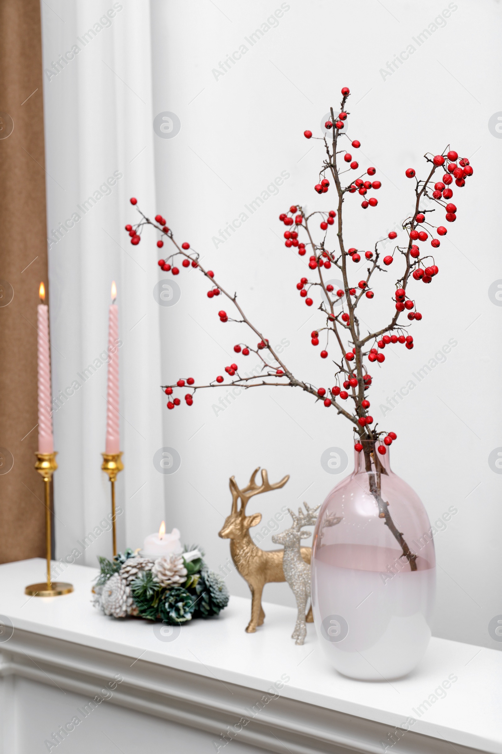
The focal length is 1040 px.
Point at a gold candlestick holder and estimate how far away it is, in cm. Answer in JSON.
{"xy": [48, 585], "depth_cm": 165.4}
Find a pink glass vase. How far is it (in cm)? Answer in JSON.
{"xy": [372, 573], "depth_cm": 122.9}
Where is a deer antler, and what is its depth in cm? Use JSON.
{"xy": [252, 489], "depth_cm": 142.5}
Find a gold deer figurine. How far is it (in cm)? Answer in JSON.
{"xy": [248, 549], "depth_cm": 140.6}
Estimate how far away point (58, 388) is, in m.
1.89
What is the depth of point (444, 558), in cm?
153.2
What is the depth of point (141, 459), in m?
1.80
